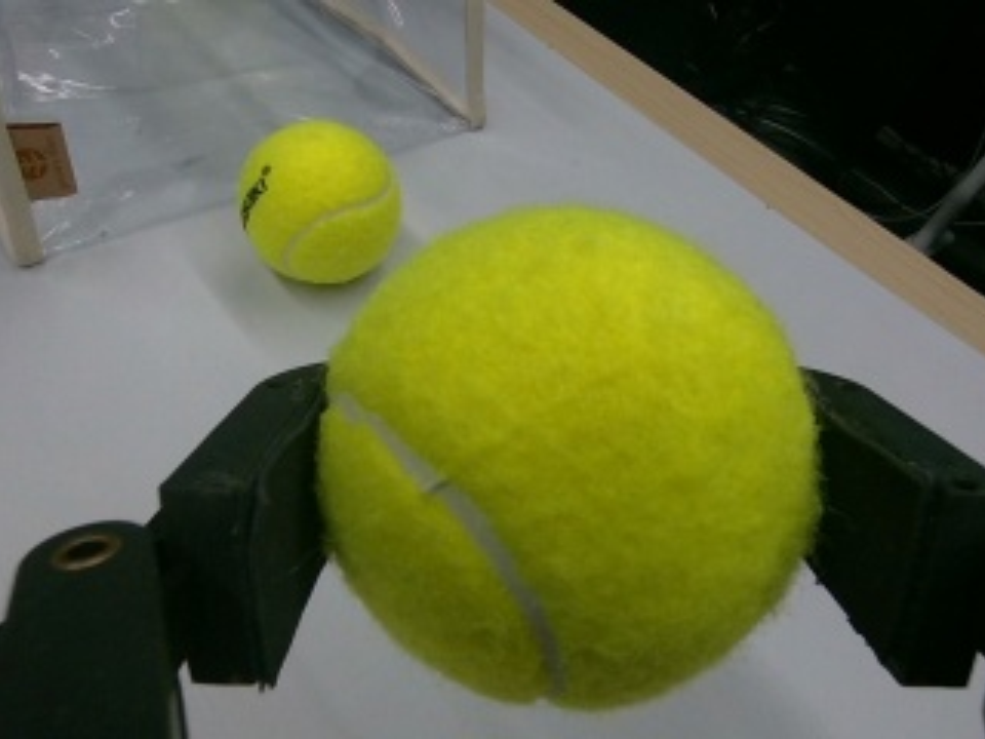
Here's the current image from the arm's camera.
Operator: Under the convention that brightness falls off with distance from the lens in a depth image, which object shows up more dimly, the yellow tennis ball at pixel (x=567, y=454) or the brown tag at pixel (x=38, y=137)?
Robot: the brown tag
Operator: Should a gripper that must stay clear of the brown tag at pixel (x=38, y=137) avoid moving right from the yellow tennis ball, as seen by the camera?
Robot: no
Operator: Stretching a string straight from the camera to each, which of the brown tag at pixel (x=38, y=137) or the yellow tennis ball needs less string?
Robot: the yellow tennis ball
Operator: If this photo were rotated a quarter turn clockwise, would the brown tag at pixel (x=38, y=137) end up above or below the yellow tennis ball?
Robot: above
